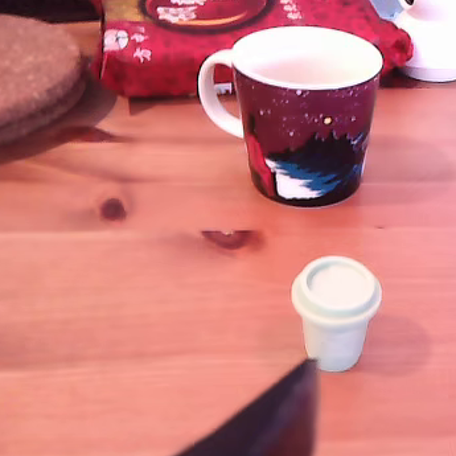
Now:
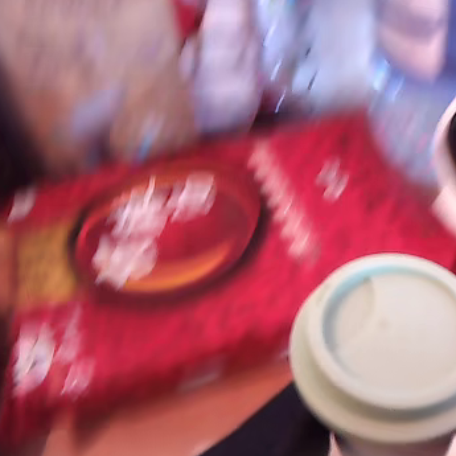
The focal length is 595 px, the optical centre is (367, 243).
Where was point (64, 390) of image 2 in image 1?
[135, 55]
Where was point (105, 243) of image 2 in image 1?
[164, 5]
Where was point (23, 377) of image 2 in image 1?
[109, 44]
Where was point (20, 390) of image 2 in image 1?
[108, 48]
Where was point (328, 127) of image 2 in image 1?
out of view
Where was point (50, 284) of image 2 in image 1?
[127, 15]
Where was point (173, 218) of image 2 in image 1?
[210, 0]
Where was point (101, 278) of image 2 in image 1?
[161, 17]
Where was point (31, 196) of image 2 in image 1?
out of view
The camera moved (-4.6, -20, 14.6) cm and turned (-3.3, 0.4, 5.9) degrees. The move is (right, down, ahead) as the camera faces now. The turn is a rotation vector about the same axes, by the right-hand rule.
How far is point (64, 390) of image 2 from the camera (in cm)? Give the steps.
Match in image 1: (135, 55)
Lens distortion: small
With the camera's turn undone = (135, 55) rotated by (3.3, -0.4, -5.9) degrees = (105, 42)
Disparity in y = 42 − 390 = -348 px
Pixels from centre = 42 − 243 = -201 px
Depth = (focal length × move down − pixels from centre × move ahead) ÷ disparity = (595 × (-20) − (-201) × 14.6) ÷ (-348) = (-11900 − (-2934.6)) ÷ (-348) = -8965.4 ÷ (-348) = 25.8 cm
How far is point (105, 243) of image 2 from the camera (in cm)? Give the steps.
Match in image 1: (164, 5)
Lens distortion: small
With the camera's turn undone = (164, 5) rotated by (3.3, -0.4, -5.9) degrees = (129, -13)
Disparity in y = -13 − 243 = -256 px
Pixels from centre = -13 − 243 = -256 px
Depth = (focal length × move down − pixels from centre × move ahead) ÷ disparity = (595 × (-20) − (-256) × 14.6) ÷ (-256) = (-11900 − (-3737.6)) ÷ (-256) = -8162.4 ÷ (-256) = 31.9 cm
